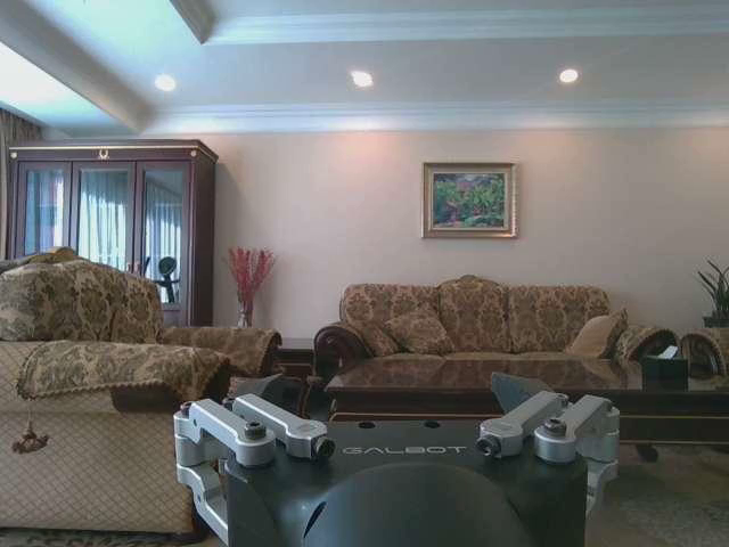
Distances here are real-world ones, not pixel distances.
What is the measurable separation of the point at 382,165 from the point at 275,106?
1.079 meters

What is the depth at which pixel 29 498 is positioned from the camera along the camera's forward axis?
4.989 ft

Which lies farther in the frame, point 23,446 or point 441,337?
point 441,337

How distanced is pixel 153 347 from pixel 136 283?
0.887 metres

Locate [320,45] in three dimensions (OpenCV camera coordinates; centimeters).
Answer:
(-31.1, -157.3, 298.5)

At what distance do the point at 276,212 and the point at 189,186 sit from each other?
73.8 centimetres

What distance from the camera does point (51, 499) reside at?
1.517 meters

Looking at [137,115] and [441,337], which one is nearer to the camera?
[441,337]

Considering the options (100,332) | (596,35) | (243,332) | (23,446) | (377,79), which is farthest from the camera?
(377,79)

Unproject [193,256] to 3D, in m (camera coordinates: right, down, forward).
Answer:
(-1.366, -0.181, 3.517)

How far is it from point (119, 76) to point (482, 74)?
279.5 cm

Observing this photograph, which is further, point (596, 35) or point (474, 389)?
point (596, 35)

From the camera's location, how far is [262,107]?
12.913 ft

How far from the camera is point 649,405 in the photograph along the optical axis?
1658 millimetres

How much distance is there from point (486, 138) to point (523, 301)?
1.458m

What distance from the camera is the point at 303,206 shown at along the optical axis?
391.5cm

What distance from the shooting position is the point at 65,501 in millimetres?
1515

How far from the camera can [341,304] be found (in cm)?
359.4

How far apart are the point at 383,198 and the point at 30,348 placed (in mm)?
2870

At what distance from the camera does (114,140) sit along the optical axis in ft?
11.704

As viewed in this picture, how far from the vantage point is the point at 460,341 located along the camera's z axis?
11.296 feet

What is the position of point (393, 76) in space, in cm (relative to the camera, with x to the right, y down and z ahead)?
(20.3, -156.0, 343.2)

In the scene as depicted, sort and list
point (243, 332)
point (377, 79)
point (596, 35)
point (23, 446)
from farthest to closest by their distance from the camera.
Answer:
1. point (377, 79)
2. point (596, 35)
3. point (243, 332)
4. point (23, 446)
